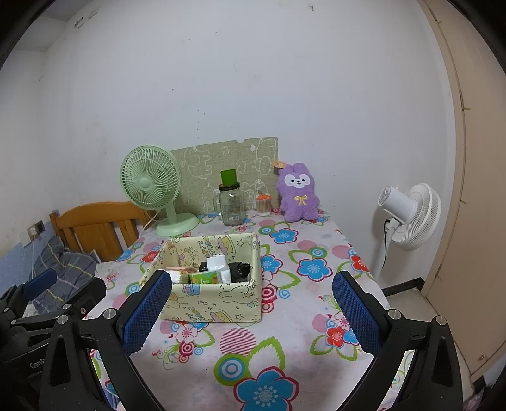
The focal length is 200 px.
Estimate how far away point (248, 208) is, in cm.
79.9
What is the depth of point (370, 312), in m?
0.065
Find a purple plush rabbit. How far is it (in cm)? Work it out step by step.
Pixel: (298, 196)
Opposite edges: (280, 195), (314, 189)
Span in pixels = √((314 − 280)² + (195 − 189)²) = 35 px
Real span ≈ 11.9 cm
Distance from the camera = focal length × real span / span in pixels = 200 × 11.9 / 35 = 68.0 cm
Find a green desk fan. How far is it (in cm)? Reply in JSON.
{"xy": [153, 187], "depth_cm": 53.7}
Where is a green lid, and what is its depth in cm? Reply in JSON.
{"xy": [229, 177], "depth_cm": 62.2}
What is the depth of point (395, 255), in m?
0.891
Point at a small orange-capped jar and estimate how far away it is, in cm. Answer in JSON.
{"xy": [263, 205], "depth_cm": 70.0}
